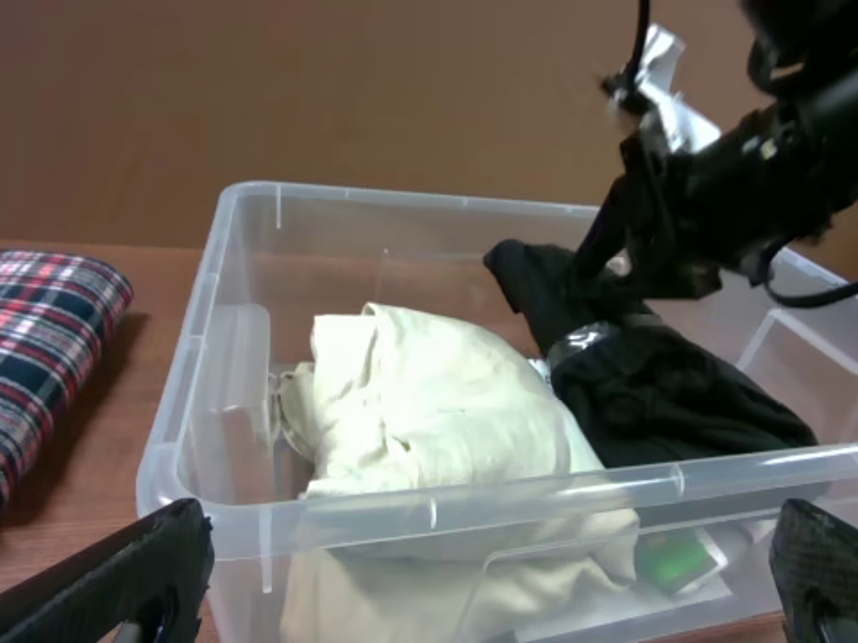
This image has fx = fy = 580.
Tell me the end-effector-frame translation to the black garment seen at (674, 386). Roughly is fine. Move the gripper 90 mm to the right, 87 mm down and 180 mm forward.
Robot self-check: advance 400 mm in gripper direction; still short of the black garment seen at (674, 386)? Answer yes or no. no
